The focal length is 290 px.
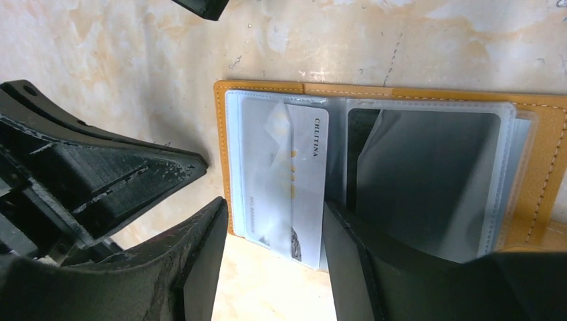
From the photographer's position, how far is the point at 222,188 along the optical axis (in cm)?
20.3

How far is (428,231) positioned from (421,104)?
0.053 meters

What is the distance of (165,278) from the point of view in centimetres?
6.8

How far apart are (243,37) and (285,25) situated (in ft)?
0.092

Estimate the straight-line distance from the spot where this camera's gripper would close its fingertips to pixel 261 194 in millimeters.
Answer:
21

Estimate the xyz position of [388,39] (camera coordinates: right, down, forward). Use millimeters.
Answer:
(43, -50, 117)

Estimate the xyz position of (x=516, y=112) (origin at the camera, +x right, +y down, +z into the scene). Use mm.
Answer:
(81, -17, 100)

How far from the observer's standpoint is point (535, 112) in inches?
3.81

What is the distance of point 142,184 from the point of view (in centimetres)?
18.4

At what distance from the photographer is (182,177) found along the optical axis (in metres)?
0.191

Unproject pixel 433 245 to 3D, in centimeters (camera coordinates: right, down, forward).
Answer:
(6.4, 3.5, 12.2)

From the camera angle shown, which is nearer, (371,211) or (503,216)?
(503,216)

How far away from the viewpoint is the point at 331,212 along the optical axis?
12.4 cm

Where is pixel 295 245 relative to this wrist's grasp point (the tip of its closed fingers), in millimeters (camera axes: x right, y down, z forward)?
(10, 25, 11)

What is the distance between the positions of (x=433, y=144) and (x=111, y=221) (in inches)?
7.33

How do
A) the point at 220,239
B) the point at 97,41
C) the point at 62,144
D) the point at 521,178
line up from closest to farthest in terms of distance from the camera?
the point at 521,178 < the point at 220,239 < the point at 62,144 < the point at 97,41

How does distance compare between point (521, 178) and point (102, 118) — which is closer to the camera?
point (521, 178)

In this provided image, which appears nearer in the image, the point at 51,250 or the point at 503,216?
the point at 503,216

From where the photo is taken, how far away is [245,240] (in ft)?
0.669

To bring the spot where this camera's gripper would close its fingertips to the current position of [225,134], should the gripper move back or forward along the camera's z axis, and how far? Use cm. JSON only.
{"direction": "forward", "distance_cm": 3.7}

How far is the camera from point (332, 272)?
12.3 cm

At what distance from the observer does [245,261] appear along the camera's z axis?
21.1cm

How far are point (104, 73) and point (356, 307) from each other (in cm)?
27.6

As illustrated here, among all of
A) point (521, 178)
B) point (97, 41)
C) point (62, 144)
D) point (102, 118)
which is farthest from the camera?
point (102, 118)

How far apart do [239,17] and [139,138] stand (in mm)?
149

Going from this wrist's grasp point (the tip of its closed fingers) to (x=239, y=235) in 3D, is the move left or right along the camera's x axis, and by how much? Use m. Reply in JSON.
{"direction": "left", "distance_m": 0.026}

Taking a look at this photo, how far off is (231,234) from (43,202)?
113 millimetres
